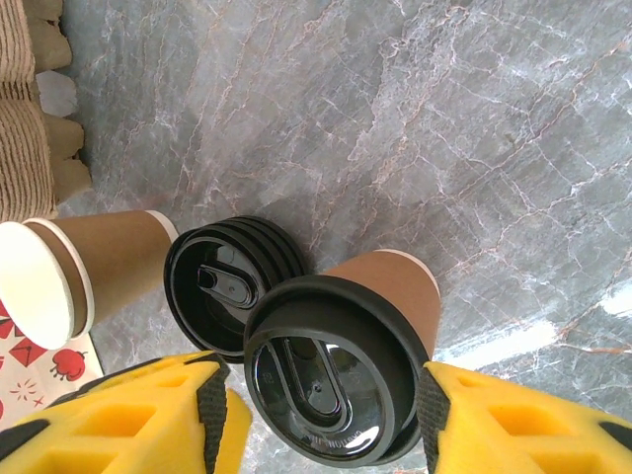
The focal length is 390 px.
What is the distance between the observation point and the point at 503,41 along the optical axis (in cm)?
18.3

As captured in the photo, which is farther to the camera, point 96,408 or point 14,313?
point 14,313

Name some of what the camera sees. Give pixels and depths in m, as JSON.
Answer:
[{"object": "open cup", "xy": [110, 259], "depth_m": 0.260}]

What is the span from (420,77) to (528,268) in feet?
0.383

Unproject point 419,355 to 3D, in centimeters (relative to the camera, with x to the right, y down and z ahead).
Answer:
(3.7, 4.6, 14.5)

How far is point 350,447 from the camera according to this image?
0.158 metres

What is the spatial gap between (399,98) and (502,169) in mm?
67

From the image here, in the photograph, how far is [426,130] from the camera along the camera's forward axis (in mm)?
210

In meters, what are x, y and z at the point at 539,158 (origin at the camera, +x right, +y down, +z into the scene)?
(0.108, -0.037, 0.189)

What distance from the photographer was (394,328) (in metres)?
0.144

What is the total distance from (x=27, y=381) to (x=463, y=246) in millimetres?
439

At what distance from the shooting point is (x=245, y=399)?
0.339 m

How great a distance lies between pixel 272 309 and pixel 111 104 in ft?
0.848

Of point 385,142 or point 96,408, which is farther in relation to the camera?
point 385,142

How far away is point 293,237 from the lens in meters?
0.270

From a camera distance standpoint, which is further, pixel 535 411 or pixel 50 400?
pixel 50 400

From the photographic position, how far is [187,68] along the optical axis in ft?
0.902

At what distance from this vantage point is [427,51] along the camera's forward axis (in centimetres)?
20.0
